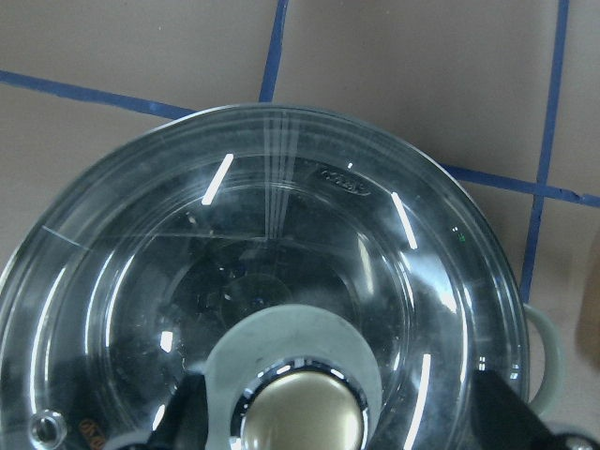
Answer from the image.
(1) How far off is point <21, 14> from whoever took this picture in cm?
Solution: roughly 30.1cm
(2) How far off is point <498, 364> from whoever took this picture in cm?
Solution: roughly 20.5cm
(3) How far off is point <293, 306> from whoever took this picture in cm?
Solution: roughly 16.1cm
(4) How far off is point <101, 140> from whoever took this picture in cm?
Solution: roughly 30.8cm
(5) How far off is point <117, 31> from whoever took this picture in cm?
Solution: roughly 31.1cm
(6) How far off is point <331, 82> from whoever took this picture in cm?
Solution: roughly 33.5cm
(7) what is distance of point <115, 138> to the camera
Use cm.
Solution: roughly 31.0cm
